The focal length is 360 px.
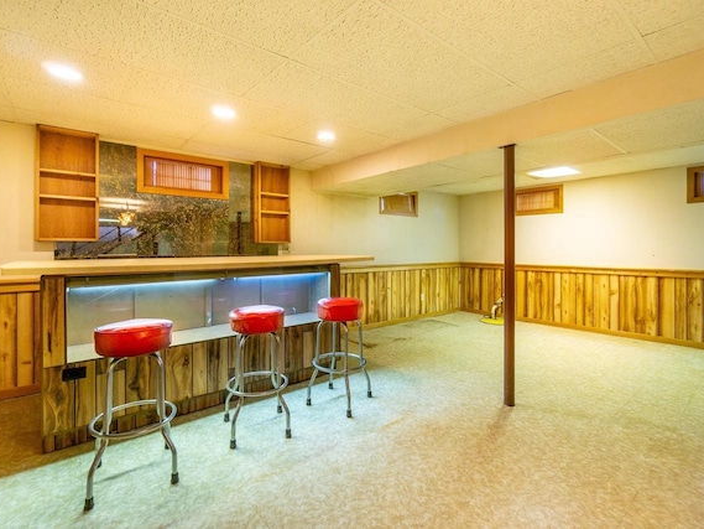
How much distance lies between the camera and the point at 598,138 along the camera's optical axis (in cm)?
279

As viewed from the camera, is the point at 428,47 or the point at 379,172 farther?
the point at 379,172

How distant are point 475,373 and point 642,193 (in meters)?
3.54

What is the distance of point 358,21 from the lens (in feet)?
5.87

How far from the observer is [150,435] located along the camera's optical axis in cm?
246

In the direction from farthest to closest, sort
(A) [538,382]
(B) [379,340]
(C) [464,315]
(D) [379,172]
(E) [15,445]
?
(C) [464,315] > (B) [379,340] > (D) [379,172] > (A) [538,382] > (E) [15,445]

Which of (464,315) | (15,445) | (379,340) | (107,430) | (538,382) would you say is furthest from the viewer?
(464,315)

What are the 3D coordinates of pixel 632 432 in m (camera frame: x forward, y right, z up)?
(2.39, 1.91, -1.14)

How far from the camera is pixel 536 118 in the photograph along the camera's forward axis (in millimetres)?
2716

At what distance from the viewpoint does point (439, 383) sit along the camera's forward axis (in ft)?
10.9

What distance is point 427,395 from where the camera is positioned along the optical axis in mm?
3039

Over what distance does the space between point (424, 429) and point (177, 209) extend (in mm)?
3350

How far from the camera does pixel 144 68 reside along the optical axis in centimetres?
224

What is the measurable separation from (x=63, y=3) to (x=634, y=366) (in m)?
5.28

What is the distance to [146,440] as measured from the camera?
240cm

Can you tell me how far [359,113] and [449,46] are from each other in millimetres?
1085

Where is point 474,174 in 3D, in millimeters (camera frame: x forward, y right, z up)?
(4218, 1463, 1077)

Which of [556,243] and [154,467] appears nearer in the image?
[154,467]

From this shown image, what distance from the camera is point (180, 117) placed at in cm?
303

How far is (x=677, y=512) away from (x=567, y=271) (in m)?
4.32

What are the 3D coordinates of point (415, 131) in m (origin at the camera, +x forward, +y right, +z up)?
(3.43, 0.61, 1.28)

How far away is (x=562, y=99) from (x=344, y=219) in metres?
3.29

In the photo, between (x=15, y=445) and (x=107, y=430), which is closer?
(x=107, y=430)
